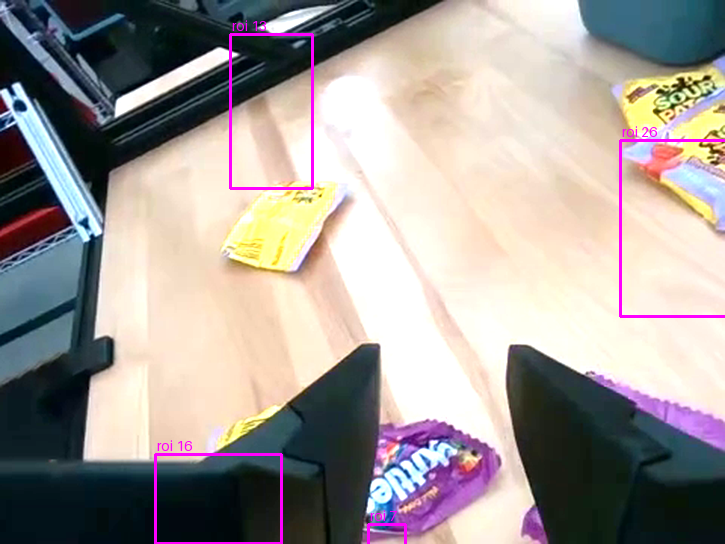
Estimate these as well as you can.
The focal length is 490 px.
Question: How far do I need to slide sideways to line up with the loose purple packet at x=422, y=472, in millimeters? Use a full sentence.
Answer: The lateral move that lines the hand up with the loose purple packet at x=422, y=472 is 1 millimetre to the left.

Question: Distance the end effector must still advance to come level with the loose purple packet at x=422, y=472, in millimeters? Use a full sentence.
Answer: Ignoring sideways offset, the loose purple packet at x=422, y=472 is ahead of the fingertips along the tool axis by 71 millimetres.

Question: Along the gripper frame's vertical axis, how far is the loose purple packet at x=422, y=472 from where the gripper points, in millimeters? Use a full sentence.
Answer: In the wrist view, the vertical jog that puts the tool tip in line with the loose purple packet at x=422, y=472 is 97 millimetres down.

